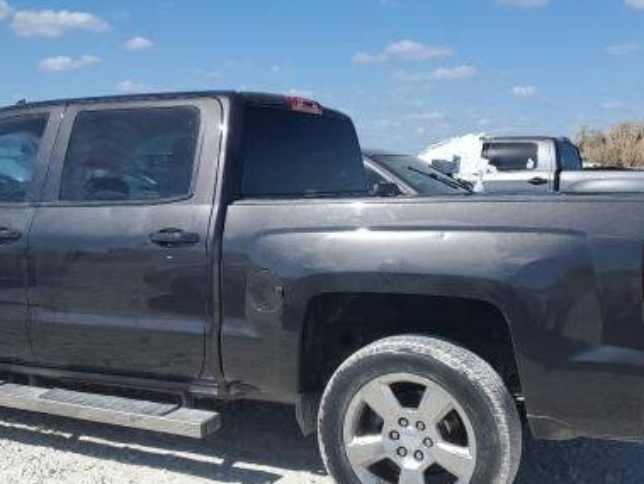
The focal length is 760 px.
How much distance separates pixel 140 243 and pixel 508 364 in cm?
184

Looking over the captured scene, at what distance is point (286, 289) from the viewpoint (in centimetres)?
339

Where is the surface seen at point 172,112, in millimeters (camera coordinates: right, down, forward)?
(-773, -666, 3901)

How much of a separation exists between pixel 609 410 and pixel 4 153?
3.42m

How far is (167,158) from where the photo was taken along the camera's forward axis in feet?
12.6

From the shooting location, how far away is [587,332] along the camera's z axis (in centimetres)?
298

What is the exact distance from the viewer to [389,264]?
322 cm

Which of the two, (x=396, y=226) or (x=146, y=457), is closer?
(x=396, y=226)

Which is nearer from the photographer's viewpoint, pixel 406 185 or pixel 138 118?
pixel 138 118

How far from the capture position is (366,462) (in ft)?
10.8

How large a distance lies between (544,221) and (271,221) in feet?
3.87

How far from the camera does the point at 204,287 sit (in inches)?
139

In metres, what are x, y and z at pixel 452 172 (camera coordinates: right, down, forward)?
(2.56, -1.37, 15.29)

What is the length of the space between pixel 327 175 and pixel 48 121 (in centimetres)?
162

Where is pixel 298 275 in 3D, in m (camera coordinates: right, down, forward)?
(-0.11, 0.15, 3.36)

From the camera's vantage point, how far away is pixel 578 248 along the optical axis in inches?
117

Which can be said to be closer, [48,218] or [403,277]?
[403,277]

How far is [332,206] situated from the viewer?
3381mm

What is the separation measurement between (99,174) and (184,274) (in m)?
0.84

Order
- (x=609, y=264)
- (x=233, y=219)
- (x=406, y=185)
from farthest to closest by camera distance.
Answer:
(x=406, y=185), (x=233, y=219), (x=609, y=264)

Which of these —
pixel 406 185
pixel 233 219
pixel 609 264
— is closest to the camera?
pixel 609 264

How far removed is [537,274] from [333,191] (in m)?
1.77

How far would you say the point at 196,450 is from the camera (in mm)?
4119
